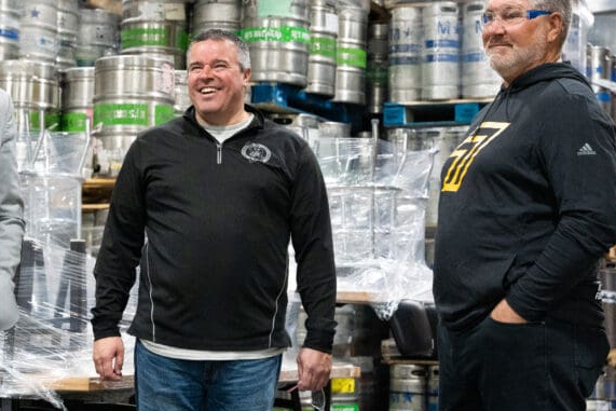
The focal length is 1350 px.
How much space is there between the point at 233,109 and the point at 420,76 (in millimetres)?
4536

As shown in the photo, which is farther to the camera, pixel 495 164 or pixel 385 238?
pixel 385 238

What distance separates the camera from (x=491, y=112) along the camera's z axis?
10.5 feet

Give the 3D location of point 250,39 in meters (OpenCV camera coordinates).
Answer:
(-0.31, -0.89, 7.21)

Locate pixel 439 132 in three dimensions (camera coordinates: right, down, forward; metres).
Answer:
(0.75, -0.42, 7.74)

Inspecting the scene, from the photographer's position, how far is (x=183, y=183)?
3.37 metres

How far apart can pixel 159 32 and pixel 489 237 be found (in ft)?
15.7

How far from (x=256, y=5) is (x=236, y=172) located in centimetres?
394

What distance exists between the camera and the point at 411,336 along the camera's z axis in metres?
5.78

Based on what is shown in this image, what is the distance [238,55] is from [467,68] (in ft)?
14.6

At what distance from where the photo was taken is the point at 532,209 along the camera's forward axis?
117 inches

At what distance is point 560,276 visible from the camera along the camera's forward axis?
9.36 ft

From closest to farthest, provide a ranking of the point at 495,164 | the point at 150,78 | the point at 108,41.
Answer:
1. the point at 495,164
2. the point at 150,78
3. the point at 108,41

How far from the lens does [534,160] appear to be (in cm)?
298

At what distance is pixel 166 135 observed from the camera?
3448 mm

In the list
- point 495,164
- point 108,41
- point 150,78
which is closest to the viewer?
point 495,164

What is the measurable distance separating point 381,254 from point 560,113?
4271 mm

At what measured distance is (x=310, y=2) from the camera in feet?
24.3

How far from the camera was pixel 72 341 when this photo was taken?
14.9ft

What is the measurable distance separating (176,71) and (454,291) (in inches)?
169

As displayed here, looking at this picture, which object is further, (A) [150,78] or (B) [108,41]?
(B) [108,41]

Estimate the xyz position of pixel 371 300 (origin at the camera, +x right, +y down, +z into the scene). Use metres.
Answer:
(0.31, 0.47, 6.69)
